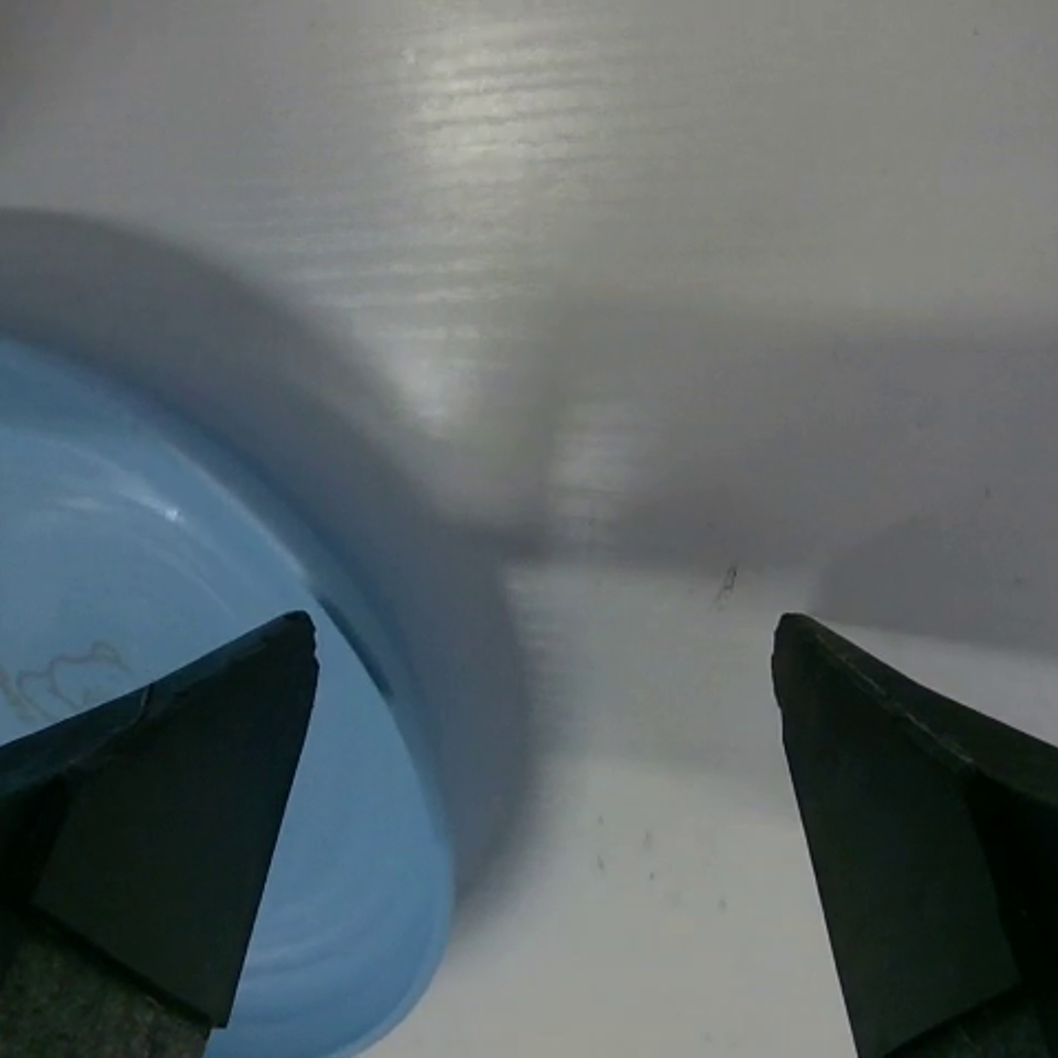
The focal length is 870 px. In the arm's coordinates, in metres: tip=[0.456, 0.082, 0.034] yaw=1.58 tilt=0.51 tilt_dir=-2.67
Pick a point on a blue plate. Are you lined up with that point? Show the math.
Blue plate: pixel (56, 545)
Going straight down, the gripper lands at: (565, 587)
Gap right in the image ≈ -0.109 m
Gap up in the image ≈ 0.000 m
Image right, in the arm's axes = (cos(yaw), sin(yaw)) = (cos(1.58), sin(1.58)) = (-0.009, 1.000)
Image up, in the arm's axes = (-sin(yaw), cos(yaw)) = (-1.000, -0.009)
Move = gap right * image right + gap up * image up = -0.109 * (-0.009, 1.000) + 0.000 * (-1.000, -0.009) = (0.001, -0.109) m
Target = tip + move = (0.456, 0.082) + (0.001, -0.109) = (0.457, -0.027) m
Length of the move = sqrt(0.001^2 + (-0.109)^2) = 0.109 m
Lined up (within 0.02 m)? 0.109 >= 0.02, so no
